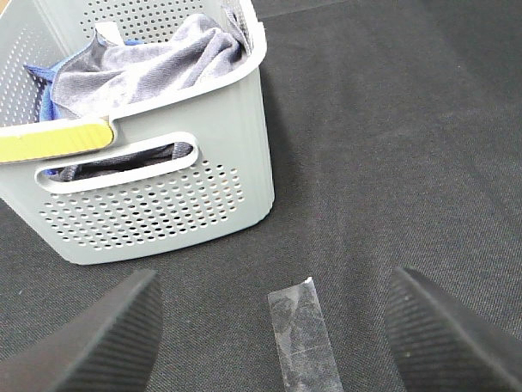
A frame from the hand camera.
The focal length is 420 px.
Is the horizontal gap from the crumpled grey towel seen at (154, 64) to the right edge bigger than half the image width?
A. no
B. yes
B
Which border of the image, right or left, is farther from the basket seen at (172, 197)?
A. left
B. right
B
